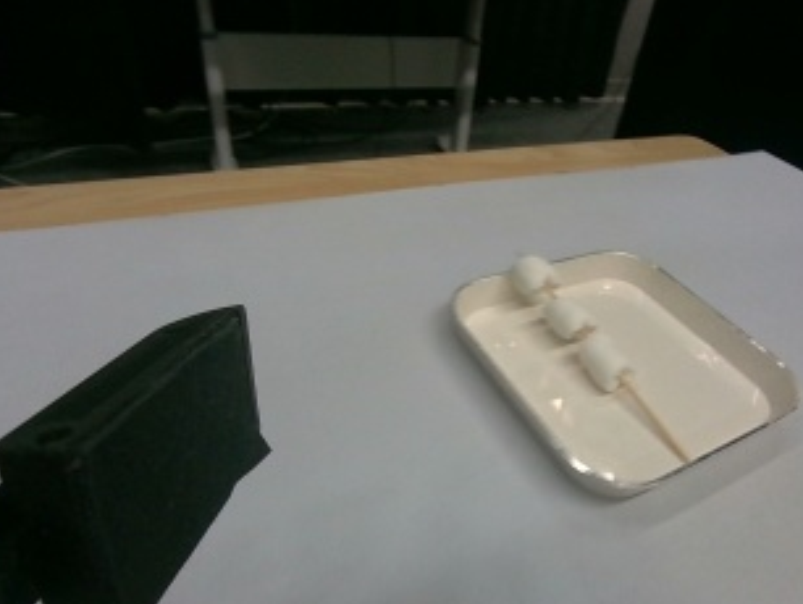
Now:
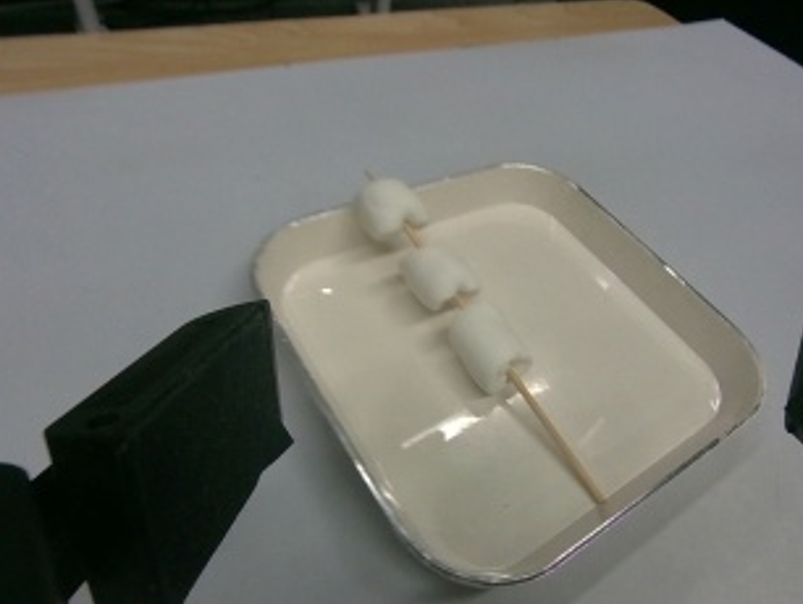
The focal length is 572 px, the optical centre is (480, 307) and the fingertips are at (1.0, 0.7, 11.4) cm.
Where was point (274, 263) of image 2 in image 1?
[463, 305]
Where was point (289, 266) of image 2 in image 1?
[470, 309]
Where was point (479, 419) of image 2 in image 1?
[602, 408]
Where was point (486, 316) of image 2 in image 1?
[604, 341]
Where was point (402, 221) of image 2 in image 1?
[544, 283]
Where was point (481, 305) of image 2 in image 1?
[600, 335]
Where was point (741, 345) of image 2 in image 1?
[780, 368]
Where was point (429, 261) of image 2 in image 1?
[564, 306]
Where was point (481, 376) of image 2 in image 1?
[602, 380]
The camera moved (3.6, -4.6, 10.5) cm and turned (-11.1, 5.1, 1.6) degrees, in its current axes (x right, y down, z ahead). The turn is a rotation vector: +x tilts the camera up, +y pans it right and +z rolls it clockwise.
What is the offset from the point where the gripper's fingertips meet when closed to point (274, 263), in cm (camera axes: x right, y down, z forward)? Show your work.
In image 1: (463, 305)
Lens distortion: small
Without the rotation = (463, 305) rotated by (11.1, -5.1, -1.6) degrees = (409, 193)
Parallax in x = 409 - 274 = 135 px
Pixels from centre = 409 - 480 = -71 px
Depth = (focal length × move right - pixels from centre × move ahead) / parallax = (572 × 3.6 - (-71) × 10.5) / 135 = (2059.2 - (-745.5)) / 135 = 2804.7 / 135 = 20.8 cm
Right of the camera = (x - centre x) × depth / focal length = (274 - 480) × 20.8 / 572 = -7.5 cm
Down from the camera = (y - centre y) × depth / focal length = (263 - 307) × 20.8 / 572 = -1.6 cm
Offset = (right, down, depth) - fingertips = (-7.5, -1.6, 20.8) - (1.0, 0.7, 11.4) = (-8.5, -2.3, 9.4) cm
Would closing now pinch that exact spot? no
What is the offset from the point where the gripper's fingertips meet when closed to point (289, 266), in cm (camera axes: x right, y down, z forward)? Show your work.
In image 1: (470, 309)
Lens distortion: small
Without the rotation = (470, 309) rotated by (11.1, -5.1, -1.6) degrees = (417, 198)
Parallax in x = 417 - 289 = 128 px
Pixels from centre = 417 - 480 = -63 px
Depth = (focal length × move right - pixels from centre × move ahead) / parallax = (572 × 3.6 - (-63) × 10.5) / 128 = (2059.2 - (-661.5)) / 128 = 2720.7 / 128 = 21.3 cm
Right of the camera = (x - centre x) × depth / focal length = (289 - 480) × 21.3 / 572 = -7.1 cm
Down from the camera = (y - centre y) × depth / focal length = (266 - 307) × 21.3 / 572 = -1.5 cm
Offset = (right, down, depth) - fingertips = (-7.1, -1.5, 21.3) - (1.0, 0.7, 11.4) = (-8.1, -2.2, 9.9) cm
Would closing now pinch that exact spot? no
